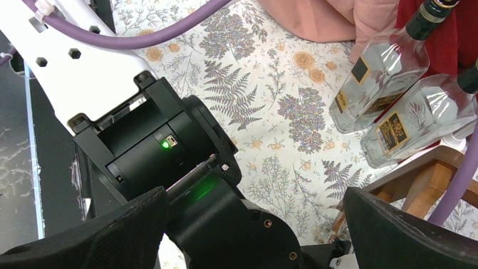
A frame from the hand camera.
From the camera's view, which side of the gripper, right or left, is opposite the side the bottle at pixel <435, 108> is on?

left

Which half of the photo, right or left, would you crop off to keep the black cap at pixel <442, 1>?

left

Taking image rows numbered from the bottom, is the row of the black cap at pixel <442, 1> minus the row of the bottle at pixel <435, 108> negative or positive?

positive

